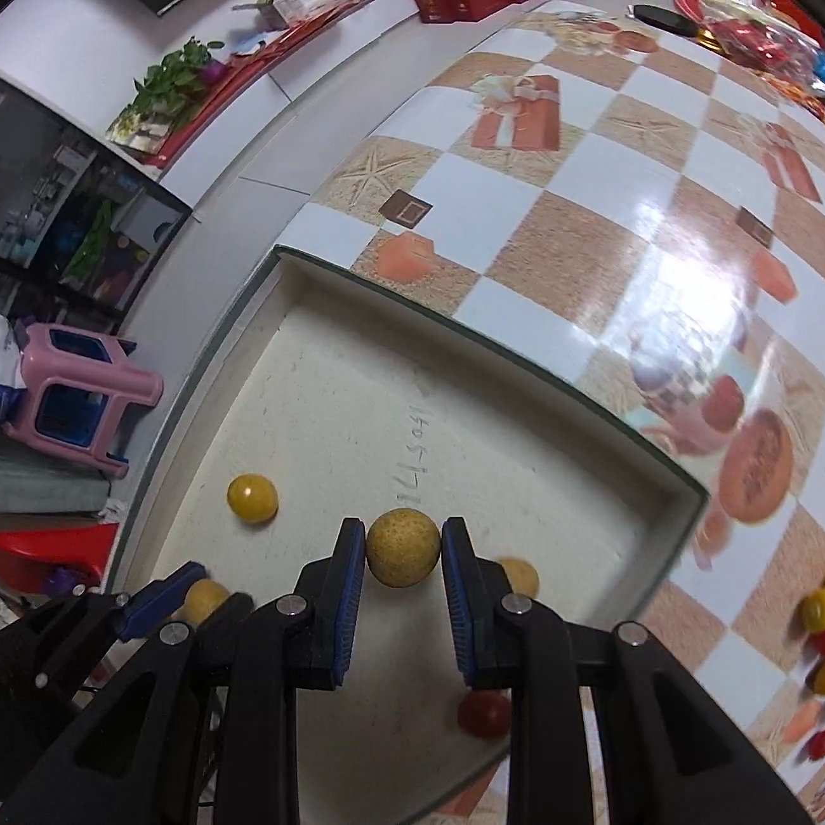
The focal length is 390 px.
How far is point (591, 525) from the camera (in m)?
0.138
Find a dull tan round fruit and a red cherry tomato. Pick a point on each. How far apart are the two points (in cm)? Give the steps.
Dull tan round fruit: pixel (402, 548), depth ~ 11.2 cm
Red cherry tomato: pixel (486, 711), depth ~ 12.1 cm
Offset across the image ~ 8.1 cm
Depth offset = 12.1 - 11.2 = 0.9 cm
Distance = sqrt(offset across the image**2 + depth offset**2) = sqrt(8.1**2 + 0.9**2) = 8.1 cm
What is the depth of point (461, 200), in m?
0.180
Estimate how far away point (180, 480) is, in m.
0.195
